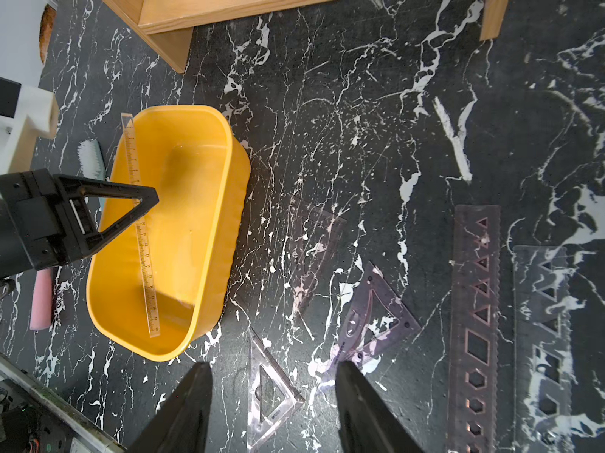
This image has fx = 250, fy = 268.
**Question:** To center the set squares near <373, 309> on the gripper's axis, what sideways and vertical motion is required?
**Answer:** 9.1 centimetres right / 8.1 centimetres down

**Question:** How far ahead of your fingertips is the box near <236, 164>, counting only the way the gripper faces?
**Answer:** 19.6 centimetres

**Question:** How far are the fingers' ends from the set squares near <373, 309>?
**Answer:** 17.0 centimetres

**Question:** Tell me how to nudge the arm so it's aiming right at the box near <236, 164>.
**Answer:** 4.1 centimetres left / 2.7 centimetres up

